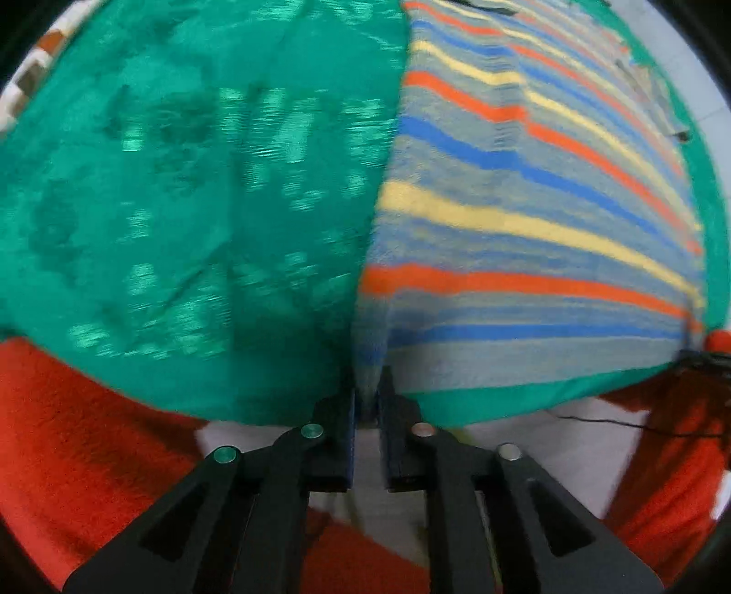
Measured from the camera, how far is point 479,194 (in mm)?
90

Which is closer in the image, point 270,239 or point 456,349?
point 270,239

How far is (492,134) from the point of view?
0.08m

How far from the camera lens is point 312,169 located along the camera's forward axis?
7.6 centimetres

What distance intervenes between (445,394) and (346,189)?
0.09 m

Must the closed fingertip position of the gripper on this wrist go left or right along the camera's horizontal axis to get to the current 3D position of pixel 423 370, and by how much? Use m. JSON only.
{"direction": "right", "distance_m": 0.026}

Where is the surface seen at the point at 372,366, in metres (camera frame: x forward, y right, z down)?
(0.101, 0.005, 0.023)

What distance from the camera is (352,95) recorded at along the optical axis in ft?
0.23

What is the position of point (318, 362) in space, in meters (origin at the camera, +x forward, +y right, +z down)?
(0.097, -0.015, 0.021)

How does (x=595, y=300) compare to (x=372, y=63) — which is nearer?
(x=372, y=63)

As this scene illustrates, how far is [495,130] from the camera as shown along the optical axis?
8.3 cm

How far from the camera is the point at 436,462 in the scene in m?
0.06

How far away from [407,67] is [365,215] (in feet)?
0.19

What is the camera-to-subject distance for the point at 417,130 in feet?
0.26

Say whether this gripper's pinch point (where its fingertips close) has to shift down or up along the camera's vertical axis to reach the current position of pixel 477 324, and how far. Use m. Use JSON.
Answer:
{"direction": "up", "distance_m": 0.026}

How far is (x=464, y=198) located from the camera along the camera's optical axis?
90mm

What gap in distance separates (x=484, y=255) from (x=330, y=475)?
91mm

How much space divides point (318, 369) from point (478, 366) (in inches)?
2.72

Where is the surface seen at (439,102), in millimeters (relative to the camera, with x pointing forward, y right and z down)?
(77, 28, -70)

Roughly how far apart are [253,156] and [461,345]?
0.10 metres

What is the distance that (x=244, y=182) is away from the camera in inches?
2.83

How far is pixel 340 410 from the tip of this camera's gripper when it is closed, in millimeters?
45

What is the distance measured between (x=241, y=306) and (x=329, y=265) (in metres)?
0.03

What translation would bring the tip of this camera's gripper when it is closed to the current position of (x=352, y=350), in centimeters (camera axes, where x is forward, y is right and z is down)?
(-3.1, -0.3, -1.7)
